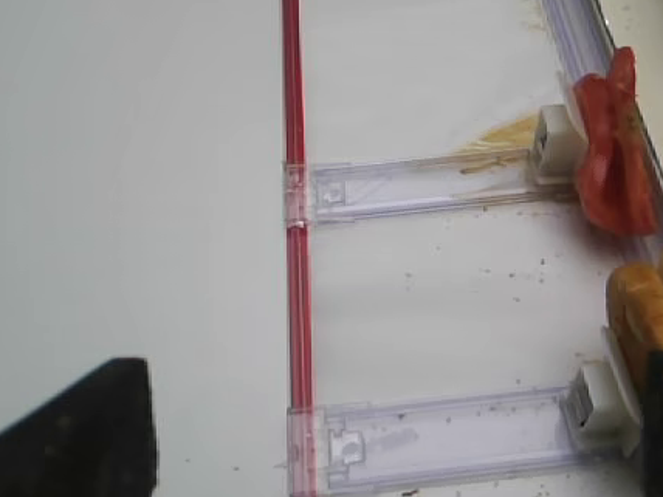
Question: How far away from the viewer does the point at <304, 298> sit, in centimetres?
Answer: Around 37.7cm.

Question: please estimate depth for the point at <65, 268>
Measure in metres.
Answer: 0.402m, roughly.

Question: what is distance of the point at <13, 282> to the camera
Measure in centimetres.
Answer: It's roughly 40.1cm from the lens.

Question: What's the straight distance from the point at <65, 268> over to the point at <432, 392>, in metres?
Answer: About 0.198m.

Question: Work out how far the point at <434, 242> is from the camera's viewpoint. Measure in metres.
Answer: Looks like 0.386m.

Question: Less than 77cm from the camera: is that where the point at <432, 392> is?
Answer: yes

